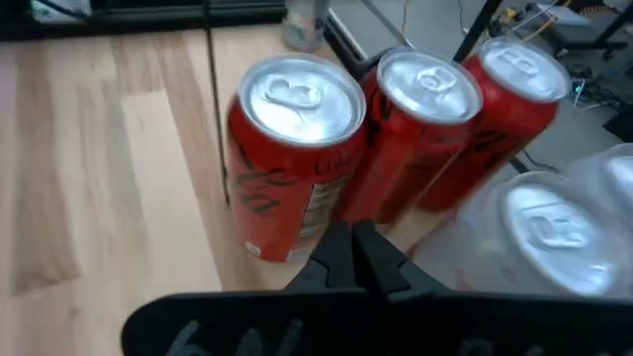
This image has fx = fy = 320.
I'm about to grab the silver-topped can @ <295, 128>. How wide is it? roughly 0.062 metres
Given the red can @ <420, 89> and the silver-topped can @ <295, 128>, return the one farther from the camera. the red can
what is distance of the blue-and-white canned beverage @ <304, 21> to the camera roughly 0.406 metres
